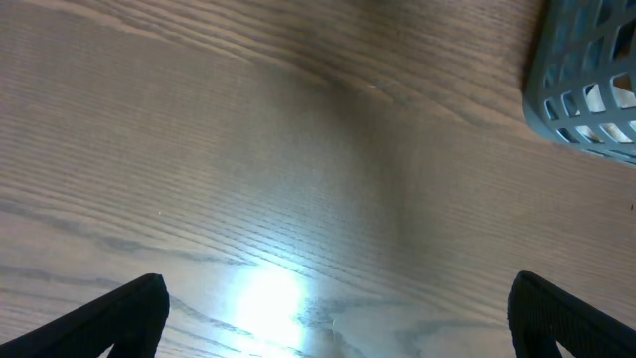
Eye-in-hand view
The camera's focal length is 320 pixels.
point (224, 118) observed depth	30.3 cm
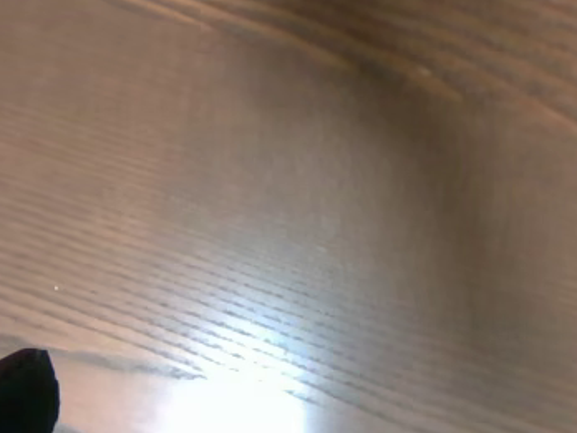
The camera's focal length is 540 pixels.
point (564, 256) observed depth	28.9 cm
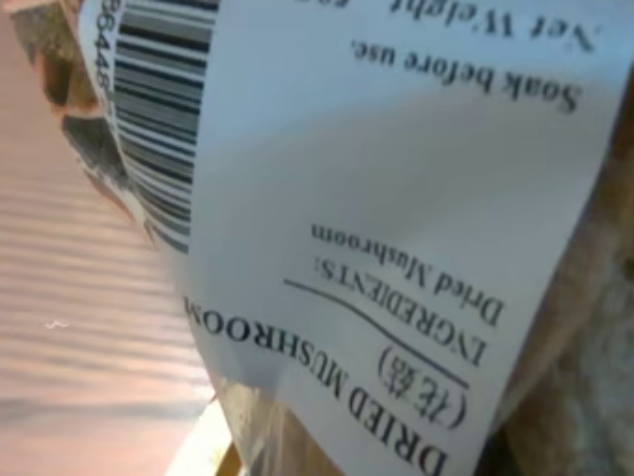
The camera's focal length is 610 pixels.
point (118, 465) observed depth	24.6 cm
